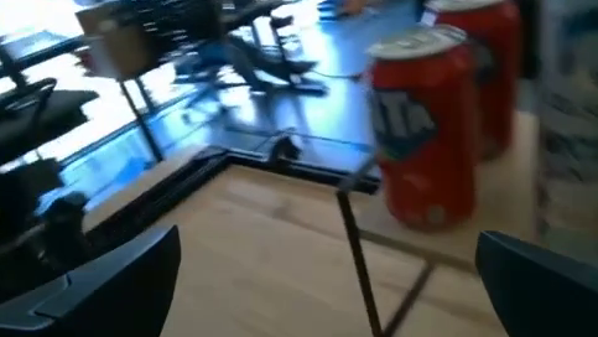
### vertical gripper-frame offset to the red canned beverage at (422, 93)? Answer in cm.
up by 2.0 centimetres

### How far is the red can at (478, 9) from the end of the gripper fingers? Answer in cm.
23.3 centimetres

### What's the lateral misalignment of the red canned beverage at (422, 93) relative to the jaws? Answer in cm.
right by 5.8 centimetres

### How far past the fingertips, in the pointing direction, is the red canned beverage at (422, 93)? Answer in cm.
13.1 centimetres

